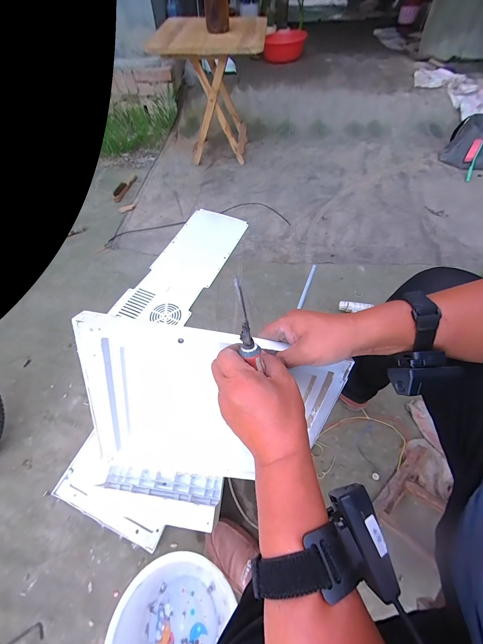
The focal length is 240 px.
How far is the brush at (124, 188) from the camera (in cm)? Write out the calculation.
Opposite edges: (135, 175), (115, 201)
Physical span across the line of sight: about 18.3 cm
Span in pixels = sqrt((135 - 115)^2 + (201 - 175)^2) = 33 px
Depth = focal length * physical span / span in pixels = 240 * 18.3 / 33 = 133.1 cm
